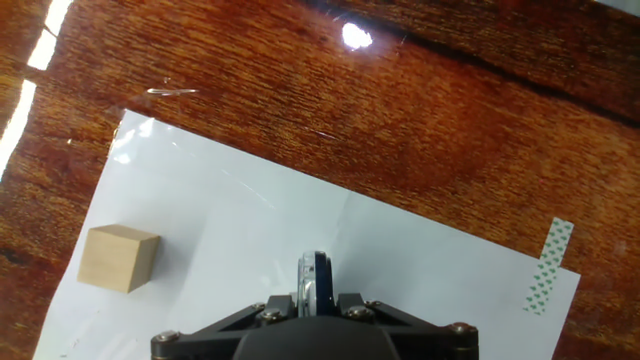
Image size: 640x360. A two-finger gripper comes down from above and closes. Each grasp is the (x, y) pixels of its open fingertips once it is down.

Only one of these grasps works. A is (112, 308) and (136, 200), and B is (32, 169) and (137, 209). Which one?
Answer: A

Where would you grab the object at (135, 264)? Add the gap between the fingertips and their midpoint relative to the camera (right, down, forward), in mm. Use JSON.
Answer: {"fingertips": [[62, 242], [190, 267]], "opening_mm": 79, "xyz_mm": [-118, 47, 273]}

